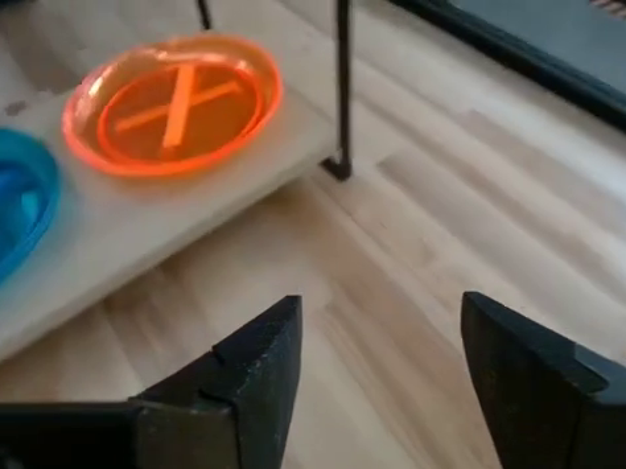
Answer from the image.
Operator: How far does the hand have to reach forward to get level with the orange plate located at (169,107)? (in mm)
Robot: 246 mm
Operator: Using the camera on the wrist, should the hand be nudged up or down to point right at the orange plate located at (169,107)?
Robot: up
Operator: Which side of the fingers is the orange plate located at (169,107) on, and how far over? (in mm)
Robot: 143 mm left
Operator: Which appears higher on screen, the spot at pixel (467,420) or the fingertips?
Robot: the fingertips
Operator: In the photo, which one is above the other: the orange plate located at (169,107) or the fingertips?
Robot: the orange plate located at (169,107)
